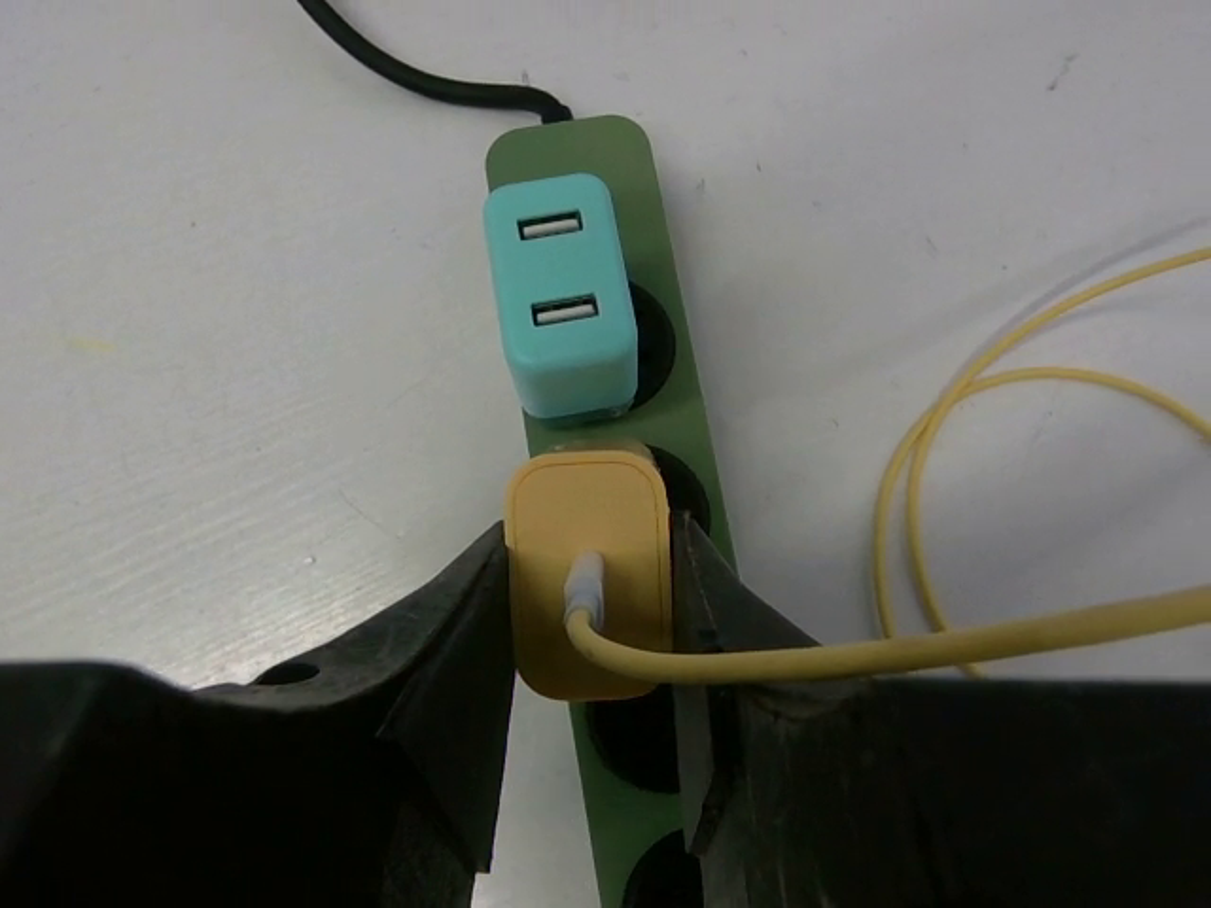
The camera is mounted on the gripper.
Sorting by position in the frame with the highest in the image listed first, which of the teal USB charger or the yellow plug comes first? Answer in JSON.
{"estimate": "the teal USB charger"}
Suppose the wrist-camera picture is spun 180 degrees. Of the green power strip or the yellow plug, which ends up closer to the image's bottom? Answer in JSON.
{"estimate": "the green power strip"}
